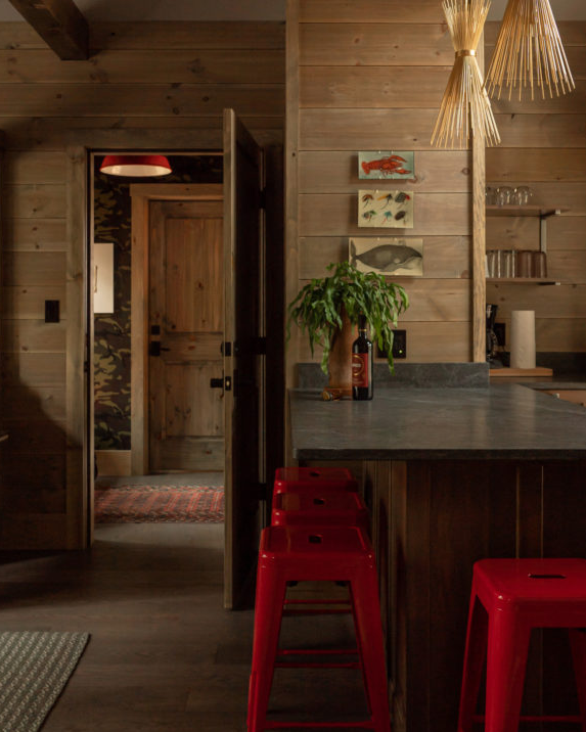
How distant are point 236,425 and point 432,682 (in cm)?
166

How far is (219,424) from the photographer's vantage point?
23.0 feet

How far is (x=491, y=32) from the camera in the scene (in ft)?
15.6

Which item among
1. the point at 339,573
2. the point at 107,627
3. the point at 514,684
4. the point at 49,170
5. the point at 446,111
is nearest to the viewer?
the point at 514,684

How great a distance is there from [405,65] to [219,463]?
162 inches

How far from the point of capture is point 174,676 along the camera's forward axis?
2.88 meters

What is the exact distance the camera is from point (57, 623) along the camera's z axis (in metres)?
3.42

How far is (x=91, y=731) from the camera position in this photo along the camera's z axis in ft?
8.15

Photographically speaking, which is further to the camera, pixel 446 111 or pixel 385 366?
pixel 385 366

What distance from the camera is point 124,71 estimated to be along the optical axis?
4.49 m

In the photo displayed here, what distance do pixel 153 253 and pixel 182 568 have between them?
3449mm

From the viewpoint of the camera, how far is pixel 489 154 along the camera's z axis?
475cm

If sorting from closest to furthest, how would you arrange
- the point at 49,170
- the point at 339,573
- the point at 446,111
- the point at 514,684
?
the point at 514,684, the point at 339,573, the point at 446,111, the point at 49,170

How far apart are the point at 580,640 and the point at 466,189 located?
1.96m

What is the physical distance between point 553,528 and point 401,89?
2.01 meters

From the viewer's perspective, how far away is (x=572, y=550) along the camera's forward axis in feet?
7.14

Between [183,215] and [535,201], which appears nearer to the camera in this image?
[535,201]

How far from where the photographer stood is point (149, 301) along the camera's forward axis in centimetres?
702

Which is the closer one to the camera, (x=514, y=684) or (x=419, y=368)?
(x=514, y=684)

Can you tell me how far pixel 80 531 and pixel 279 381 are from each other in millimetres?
1296

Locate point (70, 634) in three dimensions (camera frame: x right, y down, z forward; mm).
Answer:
(-824, 993, 3267)

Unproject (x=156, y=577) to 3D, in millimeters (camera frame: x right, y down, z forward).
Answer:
(-625, 971, 4051)

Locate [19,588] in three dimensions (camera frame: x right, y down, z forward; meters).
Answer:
(-1.20, 0.98, 3.89)
